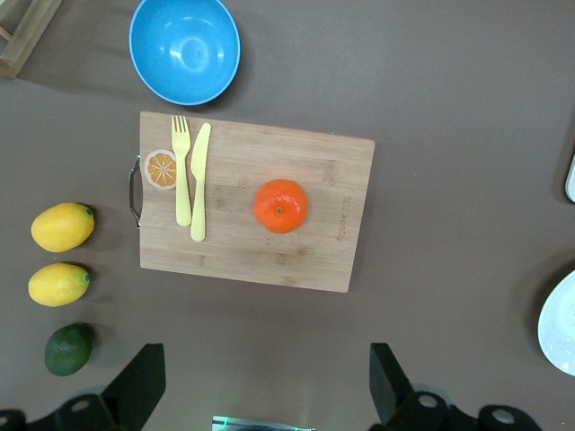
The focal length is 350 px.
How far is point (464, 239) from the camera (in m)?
0.538
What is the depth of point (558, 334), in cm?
56.8
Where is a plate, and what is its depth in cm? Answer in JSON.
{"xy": [555, 329], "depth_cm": 56.5}
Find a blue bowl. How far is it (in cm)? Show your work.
Position in the image: (184, 40)
Endpoints: (130, 52), (239, 52)
Size in pixels = 239 − 130 = 109 px
Real size ≈ 13.4 cm
Distance from the camera = focal length × real size ÷ size in pixels = 350 × 13.4 ÷ 109 = 43.0 cm
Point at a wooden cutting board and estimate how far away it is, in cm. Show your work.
Position in the image: (248, 154)
Endpoints: (143, 189), (361, 216)
Size in pixels = √((361 − 143)² + (216 − 189)²) = 220 px
Real size ≈ 32.5 cm
Distance from the camera = focal length × real size ÷ size in pixels = 350 × 32.5 ÷ 220 = 51.7 cm
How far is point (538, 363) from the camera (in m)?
0.597
